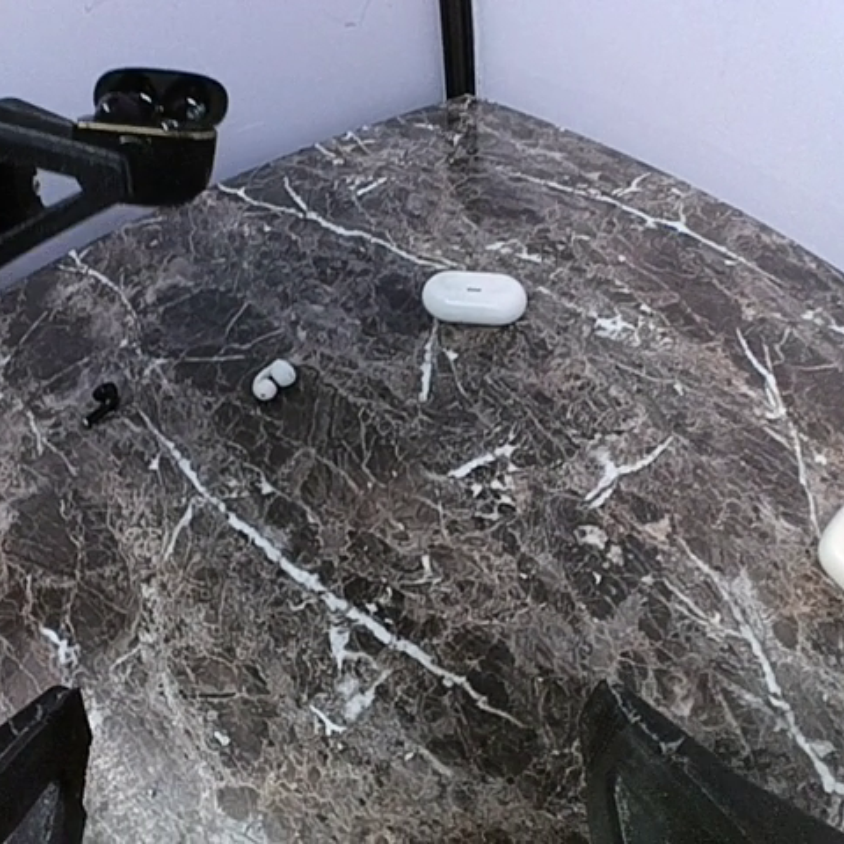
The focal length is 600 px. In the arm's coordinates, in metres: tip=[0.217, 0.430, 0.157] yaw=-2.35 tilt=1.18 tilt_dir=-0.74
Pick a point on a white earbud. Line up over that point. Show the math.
White earbud: at (276, 377)
Where the gripper would land: (379, 808)
Offset right in the picture ~ -0.051 m
Offset up in the picture ~ 0.236 m
Picture right, in the arm's axes = (cos(yaw), sin(yaw)) = (cos(-2.35), sin(-2.35)) = (-0.703, -0.711)
Picture up, in the arm's axes = (-sin(yaw), cos(yaw)) = (0.711, -0.703)
Move = offset right * picture right + offset up * picture up = -0.051 * (-0.703, -0.711) + 0.236 * (0.711, -0.703) = (0.204, -0.130) m
Target = tip + move = (0.217, 0.430) + (0.204, -0.130) = (0.421, 0.300) m
Distance to move = sqrt(0.204**2 + (-0.130)**2) = 0.242 m
Lined up before the move (within 0.02 m)? 0.242 >= 0.02, so no
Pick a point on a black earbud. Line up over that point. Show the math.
Black earbud: at (106, 394)
Where the gripper would land: (379, 808)
Offset right in the picture ~ -0.164 m
Offset up in the picture ~ 0.237 m
Picture right, in the arm's axes = (cos(yaw), sin(yaw)) = (cos(-2.35), sin(-2.35)) = (-0.703, -0.711)
Picture up, in the arm's axes = (-sin(yaw), cos(yaw)) = (0.711, -0.703)
Move = offset right * picture right + offset up * picture up = -0.164 * (-0.703, -0.711) + 0.237 * (0.711, -0.703) = (0.284, -0.050) m
Target = tip + move = (0.217, 0.430) + (0.284, -0.050) = (0.501, 0.380) m
Distance to move = sqrt(0.284**2 + (-0.050)**2) = 0.288 m
Lined up before the move (within 0.02 m)? 0.288 >= 0.02, so no
